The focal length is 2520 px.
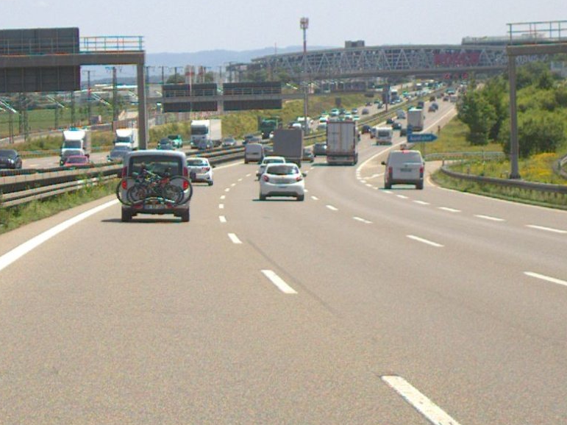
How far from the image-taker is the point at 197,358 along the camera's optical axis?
20.1 m

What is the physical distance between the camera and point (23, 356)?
65.6 ft

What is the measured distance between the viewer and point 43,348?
68.5 feet

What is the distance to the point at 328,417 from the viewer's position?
15.5m

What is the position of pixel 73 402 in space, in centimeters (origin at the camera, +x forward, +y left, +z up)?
(1621, 135, -122)

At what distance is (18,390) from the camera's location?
16992 millimetres

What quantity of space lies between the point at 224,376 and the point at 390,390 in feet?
4.96

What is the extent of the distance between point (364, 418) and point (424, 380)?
105 inches

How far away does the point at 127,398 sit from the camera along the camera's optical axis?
16.5 metres

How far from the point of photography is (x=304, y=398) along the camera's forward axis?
16.7 meters

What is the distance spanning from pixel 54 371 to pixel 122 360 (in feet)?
3.53

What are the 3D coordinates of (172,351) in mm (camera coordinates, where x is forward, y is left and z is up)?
(20505, 903, -1123)

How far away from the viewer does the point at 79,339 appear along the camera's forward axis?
2200 cm

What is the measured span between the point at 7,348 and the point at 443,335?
14.5ft

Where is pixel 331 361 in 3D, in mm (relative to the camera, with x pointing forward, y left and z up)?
(19724, -374, -1153)

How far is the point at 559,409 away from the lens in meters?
16.3
